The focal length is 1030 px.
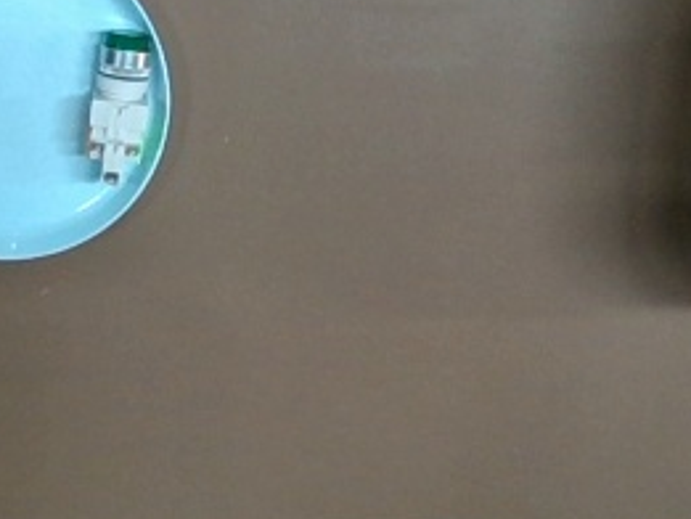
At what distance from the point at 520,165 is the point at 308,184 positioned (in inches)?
4.83

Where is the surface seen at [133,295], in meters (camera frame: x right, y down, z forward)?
(-0.126, 0.021, 0.601)

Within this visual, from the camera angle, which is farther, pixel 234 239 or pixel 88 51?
pixel 234 239

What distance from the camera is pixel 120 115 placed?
1.717ft

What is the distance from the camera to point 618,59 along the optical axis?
593 millimetres

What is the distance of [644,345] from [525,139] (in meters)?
0.16

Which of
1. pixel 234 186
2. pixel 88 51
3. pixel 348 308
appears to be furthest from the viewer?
pixel 348 308

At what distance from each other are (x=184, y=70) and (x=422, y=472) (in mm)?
300

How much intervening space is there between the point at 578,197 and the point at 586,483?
0.20 meters

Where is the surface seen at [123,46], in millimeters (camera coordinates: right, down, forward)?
(-117, -112, 525)

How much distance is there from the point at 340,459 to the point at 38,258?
0.23m

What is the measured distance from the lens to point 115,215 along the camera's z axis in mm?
562

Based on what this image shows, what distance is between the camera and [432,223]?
2.014 feet

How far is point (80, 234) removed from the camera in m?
0.56

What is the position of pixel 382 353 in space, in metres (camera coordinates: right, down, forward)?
(0.020, 0.056, 0.640)

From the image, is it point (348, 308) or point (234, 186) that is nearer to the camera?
point (234, 186)

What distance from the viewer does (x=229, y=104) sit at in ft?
1.86

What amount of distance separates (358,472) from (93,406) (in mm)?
173

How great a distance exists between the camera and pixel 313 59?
0.57m

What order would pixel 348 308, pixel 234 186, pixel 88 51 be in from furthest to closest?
pixel 348 308
pixel 234 186
pixel 88 51

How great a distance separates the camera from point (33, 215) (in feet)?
1.86

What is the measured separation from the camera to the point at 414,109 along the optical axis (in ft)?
1.92
